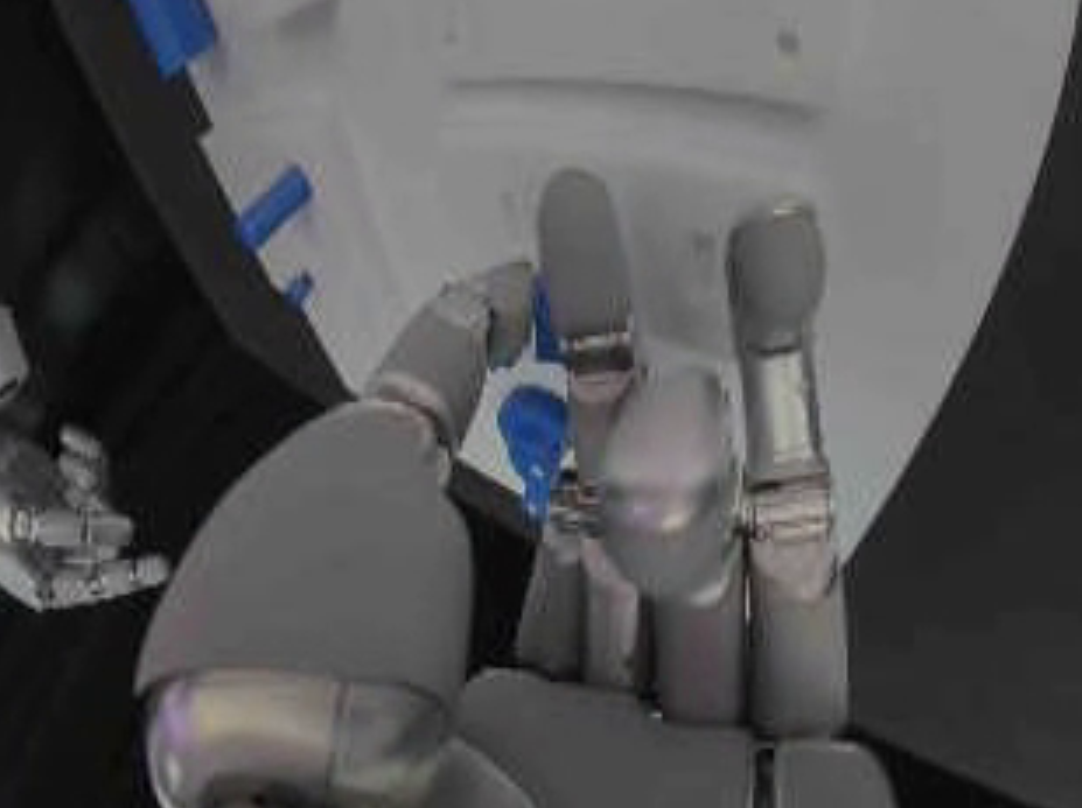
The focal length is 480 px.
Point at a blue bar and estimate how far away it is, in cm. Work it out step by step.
Location: (292, 190)
Edge pixels: (241, 241), (305, 177)
Apparent span = √((305 − 241)² + (241 − 177)²) = 91 px
Physical span ≈ 3.7 cm
Distance = focal length × physical span ÷ apparent span = 480 × 3.7 ÷ 91 = 19.5 cm
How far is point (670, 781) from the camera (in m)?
0.061
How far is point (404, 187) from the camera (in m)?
0.176
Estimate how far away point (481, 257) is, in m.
0.173
